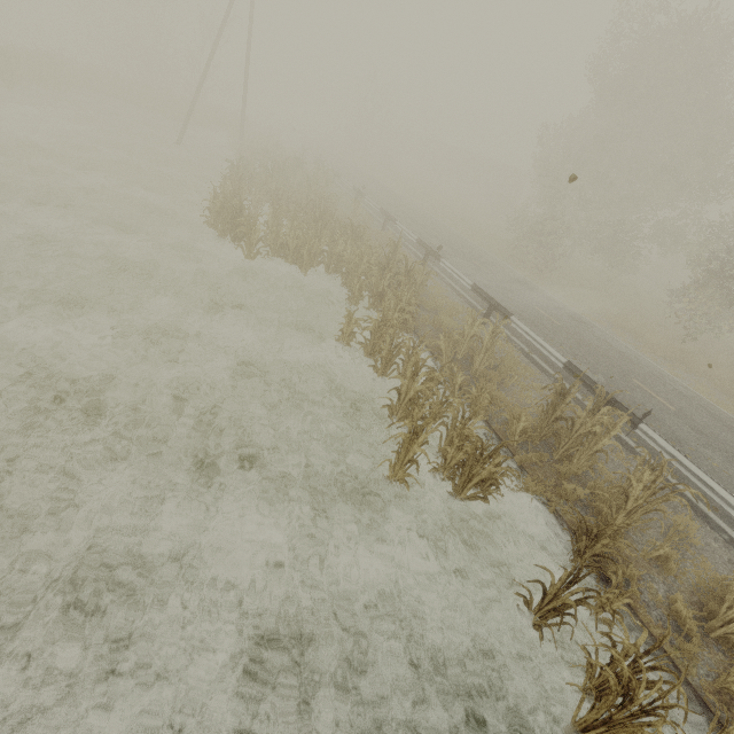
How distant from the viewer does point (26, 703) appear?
11.2 ft

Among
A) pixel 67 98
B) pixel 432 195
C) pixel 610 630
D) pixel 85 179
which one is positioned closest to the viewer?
pixel 610 630

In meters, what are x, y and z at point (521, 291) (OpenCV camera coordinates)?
(7.43, -3.62, 17.69)

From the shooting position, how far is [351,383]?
9.02 meters

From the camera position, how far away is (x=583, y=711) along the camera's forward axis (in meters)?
4.72

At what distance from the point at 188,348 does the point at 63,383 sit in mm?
2352

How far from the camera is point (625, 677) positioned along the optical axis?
12.5ft

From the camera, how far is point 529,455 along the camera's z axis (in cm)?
764

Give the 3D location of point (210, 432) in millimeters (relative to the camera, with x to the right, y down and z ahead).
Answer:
(-2803, 1181, 6570)

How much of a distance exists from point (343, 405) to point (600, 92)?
86.6 feet

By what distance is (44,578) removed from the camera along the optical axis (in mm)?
4191

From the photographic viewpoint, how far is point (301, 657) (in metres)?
4.31

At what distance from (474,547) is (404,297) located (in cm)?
659

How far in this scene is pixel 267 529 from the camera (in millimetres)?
5449

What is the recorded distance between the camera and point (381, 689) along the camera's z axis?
428cm

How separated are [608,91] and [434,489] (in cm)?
2708

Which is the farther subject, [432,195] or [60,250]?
[432,195]

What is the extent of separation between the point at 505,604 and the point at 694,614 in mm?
2894

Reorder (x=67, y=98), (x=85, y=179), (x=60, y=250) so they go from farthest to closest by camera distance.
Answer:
(x=67, y=98), (x=85, y=179), (x=60, y=250)

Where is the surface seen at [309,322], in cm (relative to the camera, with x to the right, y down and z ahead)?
(-170, -130, 1079)

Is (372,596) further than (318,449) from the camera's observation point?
No

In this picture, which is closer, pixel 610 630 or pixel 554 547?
pixel 610 630
